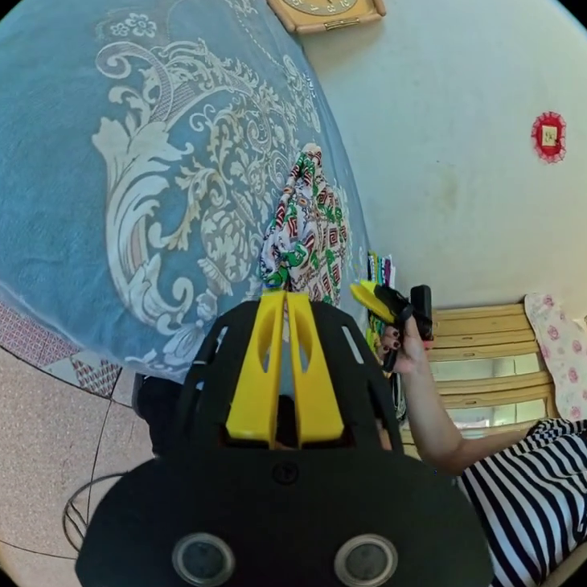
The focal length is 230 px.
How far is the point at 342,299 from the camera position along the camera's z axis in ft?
2.266

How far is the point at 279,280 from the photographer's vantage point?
285mm

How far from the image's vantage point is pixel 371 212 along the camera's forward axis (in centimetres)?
140.6

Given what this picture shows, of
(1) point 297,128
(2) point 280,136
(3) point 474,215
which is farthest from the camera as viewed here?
(3) point 474,215

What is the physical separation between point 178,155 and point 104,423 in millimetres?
858

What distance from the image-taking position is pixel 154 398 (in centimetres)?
46.4

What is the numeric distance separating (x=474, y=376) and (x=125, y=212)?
2.552 meters

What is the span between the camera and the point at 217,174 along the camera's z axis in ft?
0.743

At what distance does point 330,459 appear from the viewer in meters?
0.048

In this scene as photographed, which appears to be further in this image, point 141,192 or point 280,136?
point 280,136

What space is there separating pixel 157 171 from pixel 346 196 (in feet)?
3.080

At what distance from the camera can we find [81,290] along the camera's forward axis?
109 millimetres

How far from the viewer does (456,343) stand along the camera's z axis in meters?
1.868

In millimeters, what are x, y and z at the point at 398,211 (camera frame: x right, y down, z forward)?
(693, -540, 1351)

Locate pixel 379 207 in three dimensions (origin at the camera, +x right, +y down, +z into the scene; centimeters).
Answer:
(55.8, -56.3, 135.7)

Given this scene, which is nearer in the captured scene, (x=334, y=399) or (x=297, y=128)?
(x=334, y=399)

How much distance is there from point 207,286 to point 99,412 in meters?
0.762

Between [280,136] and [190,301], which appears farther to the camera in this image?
[280,136]

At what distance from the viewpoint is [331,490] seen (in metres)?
0.042

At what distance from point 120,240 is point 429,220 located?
1.675 metres

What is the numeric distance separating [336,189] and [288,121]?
0.396 metres

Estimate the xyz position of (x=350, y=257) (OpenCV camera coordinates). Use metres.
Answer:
(0.246, -0.154, 0.946)

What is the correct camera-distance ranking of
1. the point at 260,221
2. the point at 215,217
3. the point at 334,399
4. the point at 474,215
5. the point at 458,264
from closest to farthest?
the point at 334,399 < the point at 215,217 < the point at 260,221 < the point at 474,215 < the point at 458,264
